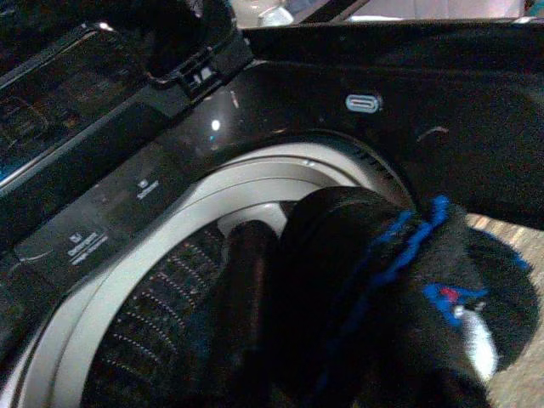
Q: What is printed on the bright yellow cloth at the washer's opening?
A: The cloth is dark, not yellow.
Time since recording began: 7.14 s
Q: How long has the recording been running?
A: The recording has been running for 7.14 s.
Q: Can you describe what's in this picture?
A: A top-loading washing machine is open, with a dark, blue-edged fabric item in front of its drum and the dark gripper reaching in.
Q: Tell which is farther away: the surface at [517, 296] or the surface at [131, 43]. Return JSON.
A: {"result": "surface at [131, 43]"}
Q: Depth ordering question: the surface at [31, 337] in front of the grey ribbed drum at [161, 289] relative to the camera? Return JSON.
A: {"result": true}
